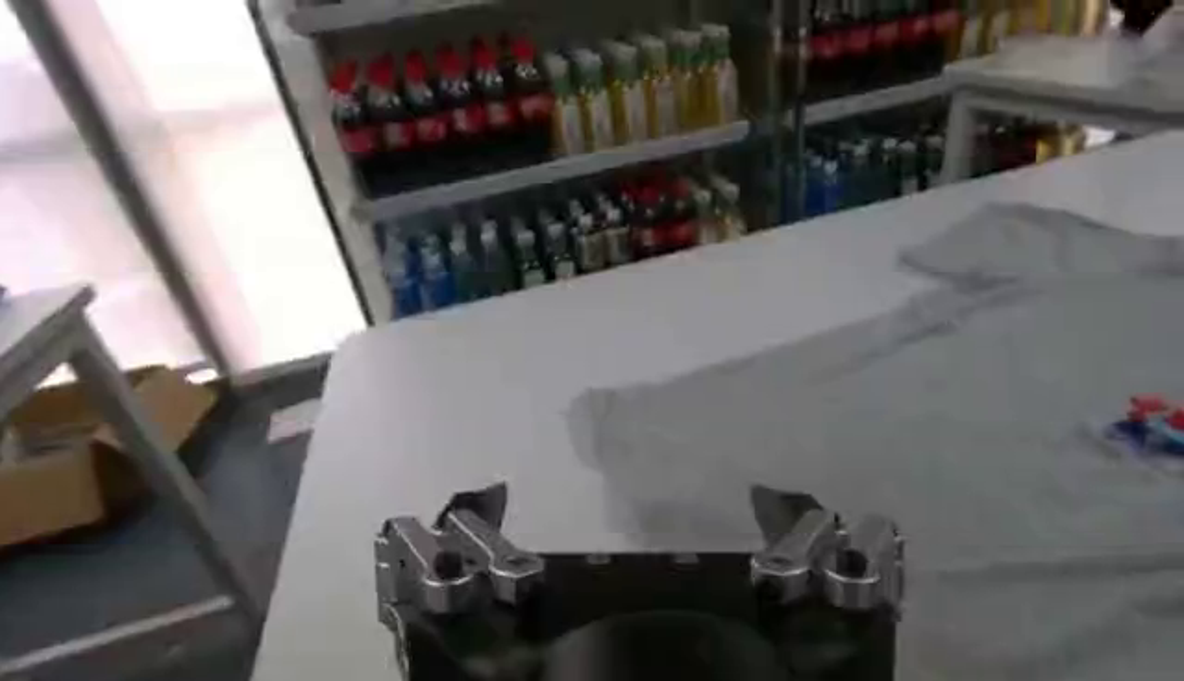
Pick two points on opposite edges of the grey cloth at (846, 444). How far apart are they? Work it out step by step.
Real size ≈ 30.9 cm
Endpoints: (576, 444), (1096, 444)
Apparent size = 1096 − 576 = 520 px
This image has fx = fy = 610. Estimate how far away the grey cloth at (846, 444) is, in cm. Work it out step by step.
Depth = focal length × real size ÷ apparent size = 610 × 30.9 ÷ 520 = 36.2 cm
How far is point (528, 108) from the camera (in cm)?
126.7
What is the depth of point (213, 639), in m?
1.28
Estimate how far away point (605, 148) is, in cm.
133.8
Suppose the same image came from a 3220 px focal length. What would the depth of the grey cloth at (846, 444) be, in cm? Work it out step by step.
Depth = focal length × real size ÷ apparent size = 3220 × 30.9 ÷ 520 = 191.3 cm
